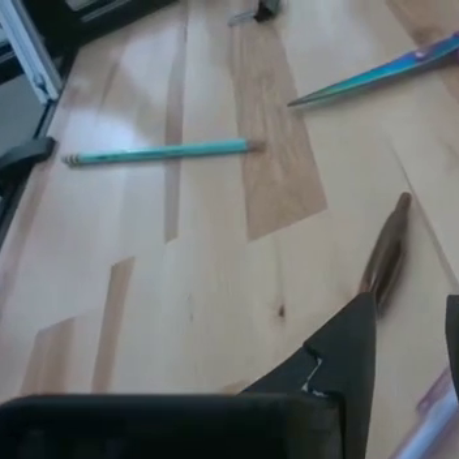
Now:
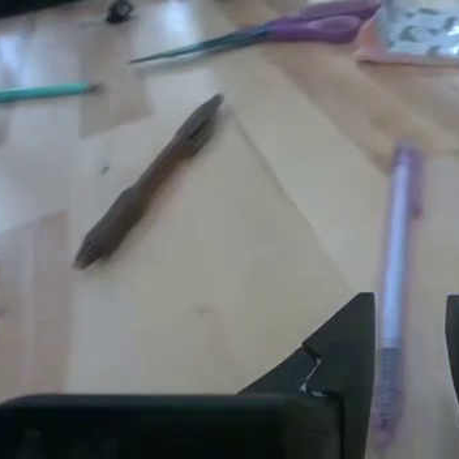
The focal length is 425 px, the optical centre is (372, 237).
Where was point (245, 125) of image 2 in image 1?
[448, 249]
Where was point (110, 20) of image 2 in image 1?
[257, 17]
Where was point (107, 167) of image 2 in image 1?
[281, 301]
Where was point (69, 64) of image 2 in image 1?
[225, 91]
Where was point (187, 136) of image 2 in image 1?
[375, 273]
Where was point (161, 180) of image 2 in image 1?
hidden
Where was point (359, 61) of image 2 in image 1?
out of view
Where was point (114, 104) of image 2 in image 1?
[277, 174]
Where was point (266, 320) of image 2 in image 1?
out of view
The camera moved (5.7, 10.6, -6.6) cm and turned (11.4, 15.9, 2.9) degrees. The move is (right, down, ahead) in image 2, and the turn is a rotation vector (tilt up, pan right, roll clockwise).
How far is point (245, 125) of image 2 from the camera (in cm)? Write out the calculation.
Match in image 1: (448, 249)
Lens distortion: small
Without the rotation = (448, 249) rotated by (-11.4, -15.9, -2.9) degrees = (332, 334)
Disparity in y = 334 − 125 = 209 px
Pixels from centre = 334 − 237 = 97 px
Depth = (focal length × move down − pixels from centre × move ahead) / disparity = (425 × 10.6 − 97 × (-6.6)) / 209 = (4505 − (-640.2)) / 209 = 5145.2 / 209 = 24.6 cm
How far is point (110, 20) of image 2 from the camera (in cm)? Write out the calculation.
Match in image 1: (257, 17)
Lens distortion: small
Without the rotation = (257, 17) rotated by (-11.4, -15.9, -2.9) degrees = (122, 105)
Disparity in y = 105 − 20 = 85 px
Pixels from centre = 105 − 237 = -132 px
Depth = (focal length × move down − pixels from centre × move ahead) / disparity = (425 × 10.6 − (-132) × (-6.6)) / 85 = (4505 − 871.2) / 85 = 3633.8 / 85 = 42.8 cm
